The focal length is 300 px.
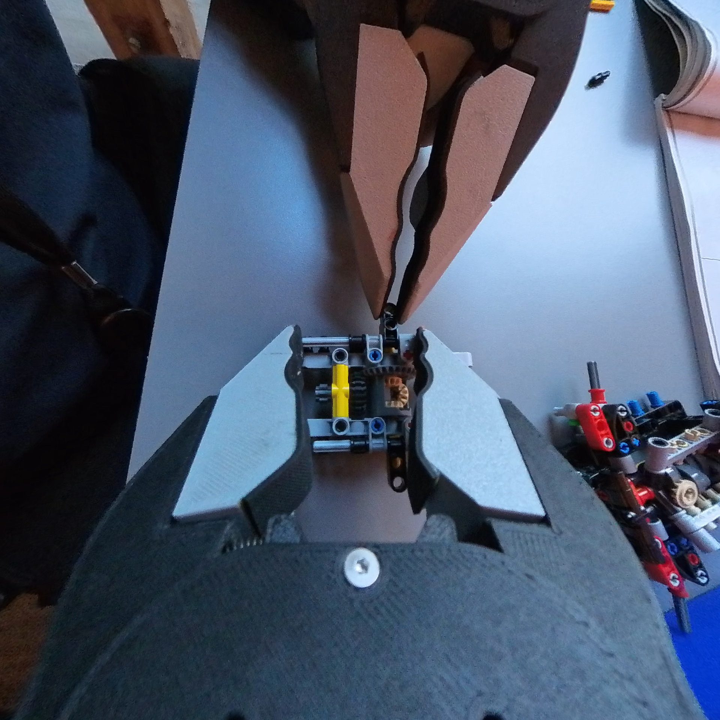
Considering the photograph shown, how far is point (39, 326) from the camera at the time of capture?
15.8 centimetres

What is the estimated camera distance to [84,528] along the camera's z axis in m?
0.210

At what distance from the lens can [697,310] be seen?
198mm

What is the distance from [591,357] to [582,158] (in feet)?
0.481

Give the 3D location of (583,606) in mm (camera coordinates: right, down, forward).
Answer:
(36, 40, 49)

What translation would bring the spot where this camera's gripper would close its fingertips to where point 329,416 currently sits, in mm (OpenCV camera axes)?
(-15, 43, 2)

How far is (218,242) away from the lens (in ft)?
0.552

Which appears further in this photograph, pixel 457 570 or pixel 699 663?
pixel 699 663

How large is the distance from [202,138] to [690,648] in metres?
0.359

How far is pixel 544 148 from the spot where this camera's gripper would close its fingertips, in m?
0.197

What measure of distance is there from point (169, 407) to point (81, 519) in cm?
14.8

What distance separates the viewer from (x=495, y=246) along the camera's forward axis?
0.629 ft

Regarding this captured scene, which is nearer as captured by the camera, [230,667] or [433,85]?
[230,667]

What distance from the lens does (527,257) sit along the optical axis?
193 mm

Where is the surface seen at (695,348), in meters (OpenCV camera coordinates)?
(0.219, -0.007, 0.197)

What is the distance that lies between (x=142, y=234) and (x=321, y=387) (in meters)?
0.196

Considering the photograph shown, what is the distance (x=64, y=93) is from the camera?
16.5cm

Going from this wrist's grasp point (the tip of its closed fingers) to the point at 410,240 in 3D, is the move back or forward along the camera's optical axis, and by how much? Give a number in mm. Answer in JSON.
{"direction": "forward", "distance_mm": 30}

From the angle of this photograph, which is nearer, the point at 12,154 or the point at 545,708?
the point at 545,708

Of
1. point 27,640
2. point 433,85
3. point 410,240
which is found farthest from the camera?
point 27,640

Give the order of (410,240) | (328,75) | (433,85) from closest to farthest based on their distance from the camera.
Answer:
(328,75)
(433,85)
(410,240)

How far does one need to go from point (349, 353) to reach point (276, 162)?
12.9 cm

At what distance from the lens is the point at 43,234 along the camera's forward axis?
0.146 meters

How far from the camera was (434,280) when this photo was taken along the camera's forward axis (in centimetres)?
14.1

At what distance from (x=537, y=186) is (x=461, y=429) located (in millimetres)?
207

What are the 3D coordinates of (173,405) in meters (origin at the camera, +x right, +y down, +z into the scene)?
(-0.092, 0.022, 0.149)

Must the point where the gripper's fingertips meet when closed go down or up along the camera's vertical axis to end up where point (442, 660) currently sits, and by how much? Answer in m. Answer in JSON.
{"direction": "down", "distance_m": 0.054}
